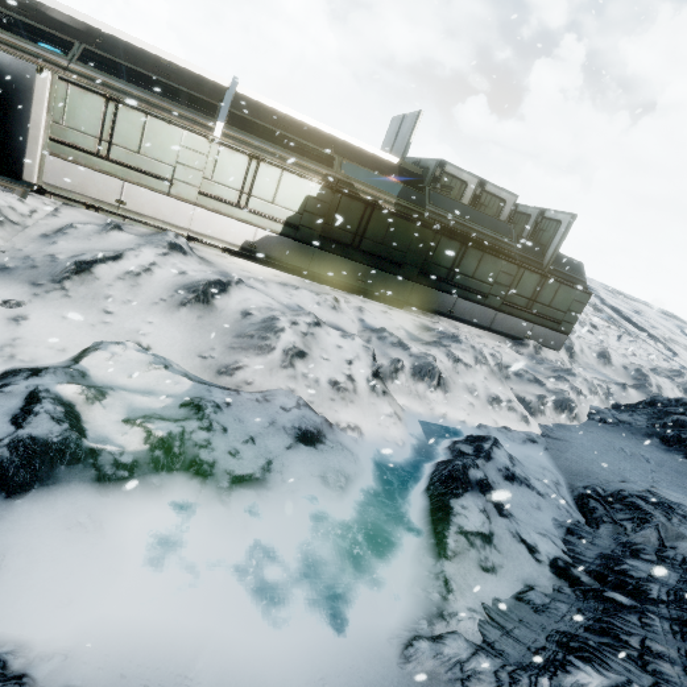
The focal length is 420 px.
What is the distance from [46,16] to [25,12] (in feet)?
1.52

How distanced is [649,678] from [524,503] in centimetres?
352

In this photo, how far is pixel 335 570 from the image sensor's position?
5047mm

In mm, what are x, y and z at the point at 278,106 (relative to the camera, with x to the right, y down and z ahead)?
(-2143, -7897, 13937)

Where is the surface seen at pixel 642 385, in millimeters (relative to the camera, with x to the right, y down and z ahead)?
(11566, 1619, 16295)

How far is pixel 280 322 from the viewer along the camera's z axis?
866 centimetres

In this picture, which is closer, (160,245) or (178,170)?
(160,245)

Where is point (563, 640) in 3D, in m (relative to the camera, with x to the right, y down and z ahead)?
(2.26, 3.04, 4.36)

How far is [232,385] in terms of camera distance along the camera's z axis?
731cm

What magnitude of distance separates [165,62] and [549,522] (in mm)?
15462

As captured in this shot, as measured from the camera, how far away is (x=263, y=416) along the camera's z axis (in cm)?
668

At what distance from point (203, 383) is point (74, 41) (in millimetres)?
10097

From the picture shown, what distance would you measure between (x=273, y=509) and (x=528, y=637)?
3.10 metres

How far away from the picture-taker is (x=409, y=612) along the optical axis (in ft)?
15.3

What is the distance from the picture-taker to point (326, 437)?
688 cm

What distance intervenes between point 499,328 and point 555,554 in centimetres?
1069

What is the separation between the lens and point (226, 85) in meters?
13.4

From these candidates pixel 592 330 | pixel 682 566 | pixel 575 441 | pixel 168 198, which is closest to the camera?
pixel 682 566

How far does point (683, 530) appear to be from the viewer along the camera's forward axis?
257 inches

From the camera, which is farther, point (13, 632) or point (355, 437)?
point (355, 437)

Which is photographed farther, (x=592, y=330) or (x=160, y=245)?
(x=592, y=330)

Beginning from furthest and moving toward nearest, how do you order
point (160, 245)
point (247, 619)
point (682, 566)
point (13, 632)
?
point (160, 245) > point (682, 566) > point (247, 619) > point (13, 632)

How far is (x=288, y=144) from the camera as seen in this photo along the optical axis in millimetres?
16772
